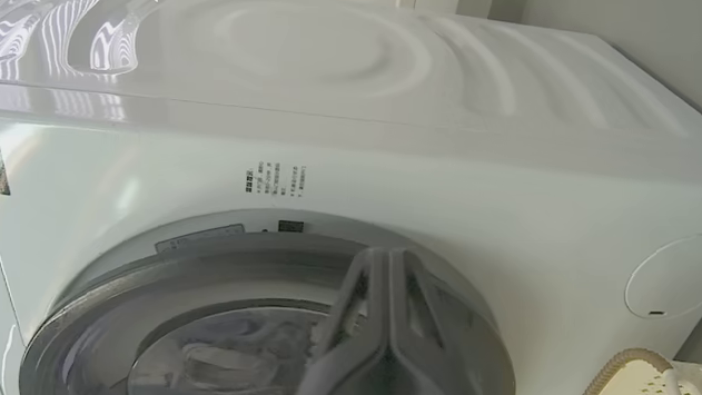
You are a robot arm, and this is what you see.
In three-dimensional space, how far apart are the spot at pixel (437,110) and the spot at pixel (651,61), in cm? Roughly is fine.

38 centimetres

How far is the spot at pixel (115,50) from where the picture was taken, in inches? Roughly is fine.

19 inches

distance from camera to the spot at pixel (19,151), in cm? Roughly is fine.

38 centimetres

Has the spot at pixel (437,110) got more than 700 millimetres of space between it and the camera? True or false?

False

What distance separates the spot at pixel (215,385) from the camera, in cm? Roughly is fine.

55 centimetres

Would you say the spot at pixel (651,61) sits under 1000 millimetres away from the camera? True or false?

True

